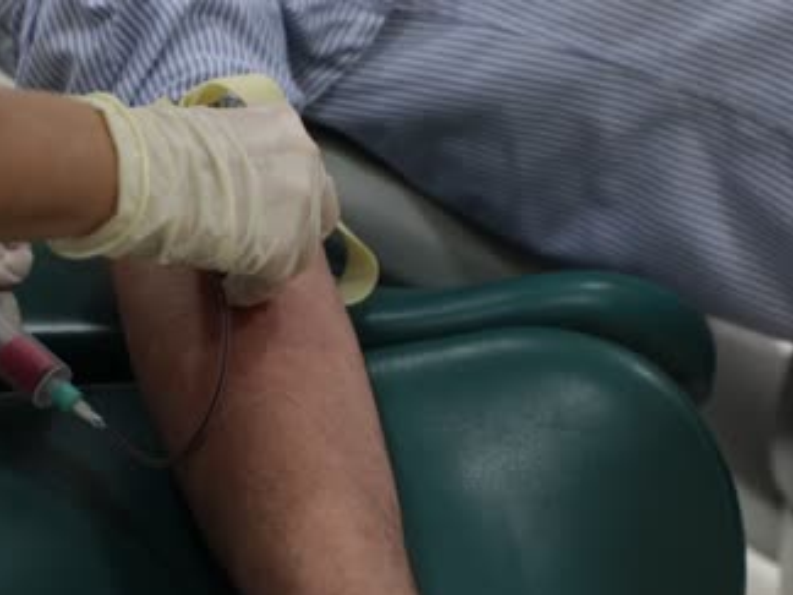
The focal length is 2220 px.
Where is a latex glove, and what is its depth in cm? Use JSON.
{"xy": [216, 194], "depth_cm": 100.2}
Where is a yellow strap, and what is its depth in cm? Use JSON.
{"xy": [272, 94], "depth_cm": 114.9}
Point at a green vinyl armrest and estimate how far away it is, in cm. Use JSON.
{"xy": [378, 324], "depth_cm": 118.9}
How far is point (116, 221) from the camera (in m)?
0.937
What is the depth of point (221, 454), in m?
1.078
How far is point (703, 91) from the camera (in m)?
1.155
